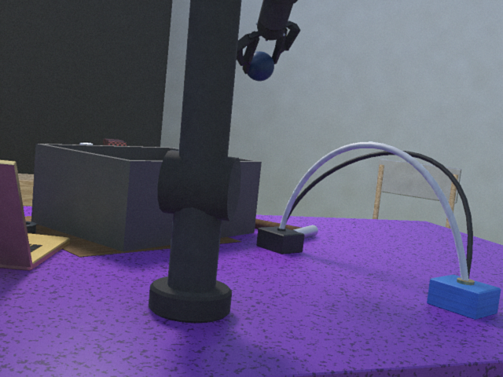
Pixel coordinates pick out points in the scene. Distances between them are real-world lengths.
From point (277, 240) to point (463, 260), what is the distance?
0.404m

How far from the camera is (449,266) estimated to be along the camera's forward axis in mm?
1339

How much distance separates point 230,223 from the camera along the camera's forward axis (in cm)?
141.0

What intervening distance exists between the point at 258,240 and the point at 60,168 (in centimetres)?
43.6

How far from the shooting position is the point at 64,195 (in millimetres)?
1277

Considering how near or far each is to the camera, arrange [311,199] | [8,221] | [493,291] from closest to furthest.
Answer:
[8,221]
[493,291]
[311,199]

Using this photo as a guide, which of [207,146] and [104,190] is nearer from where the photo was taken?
[207,146]

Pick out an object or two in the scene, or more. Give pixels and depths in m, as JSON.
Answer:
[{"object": "ball", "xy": [261, 67], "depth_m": 1.185}]

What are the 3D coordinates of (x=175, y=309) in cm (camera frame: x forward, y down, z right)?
(81.9, 15.7, -9.9)

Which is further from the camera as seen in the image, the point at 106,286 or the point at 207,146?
the point at 106,286

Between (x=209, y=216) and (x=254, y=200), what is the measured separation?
63.8 cm

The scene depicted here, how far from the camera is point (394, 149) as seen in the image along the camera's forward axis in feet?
3.665

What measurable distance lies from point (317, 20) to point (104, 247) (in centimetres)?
395.2

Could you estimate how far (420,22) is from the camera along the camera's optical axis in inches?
172.82

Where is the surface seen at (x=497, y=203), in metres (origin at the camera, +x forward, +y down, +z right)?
(4.174, 0.096, 1.635)

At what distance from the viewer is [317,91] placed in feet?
15.867

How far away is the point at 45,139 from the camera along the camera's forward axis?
459.7cm

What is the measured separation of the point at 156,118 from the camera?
5.593m
